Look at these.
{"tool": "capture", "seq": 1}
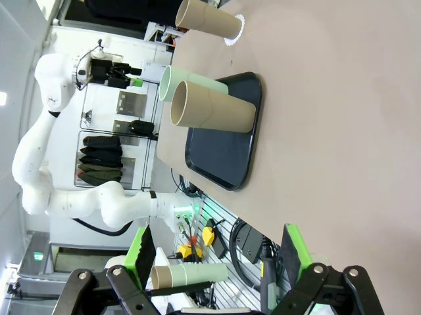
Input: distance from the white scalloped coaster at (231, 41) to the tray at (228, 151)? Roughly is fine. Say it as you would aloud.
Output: twelve inches
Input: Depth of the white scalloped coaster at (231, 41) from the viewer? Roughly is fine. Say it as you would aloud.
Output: twenty-three inches
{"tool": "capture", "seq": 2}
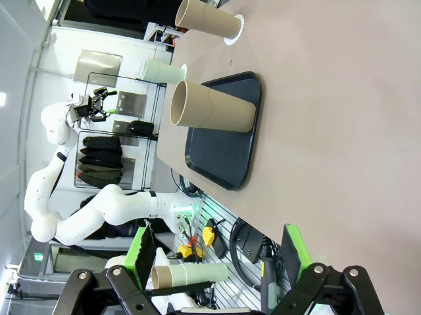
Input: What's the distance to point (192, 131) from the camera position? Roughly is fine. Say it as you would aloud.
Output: thirty inches
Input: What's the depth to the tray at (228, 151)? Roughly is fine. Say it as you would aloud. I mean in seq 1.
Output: twenty-two inches
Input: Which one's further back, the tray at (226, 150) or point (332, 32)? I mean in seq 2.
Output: the tray at (226, 150)
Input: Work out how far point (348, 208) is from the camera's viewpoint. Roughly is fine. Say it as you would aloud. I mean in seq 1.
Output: eleven inches
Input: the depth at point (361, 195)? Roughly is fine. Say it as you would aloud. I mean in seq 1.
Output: ten inches
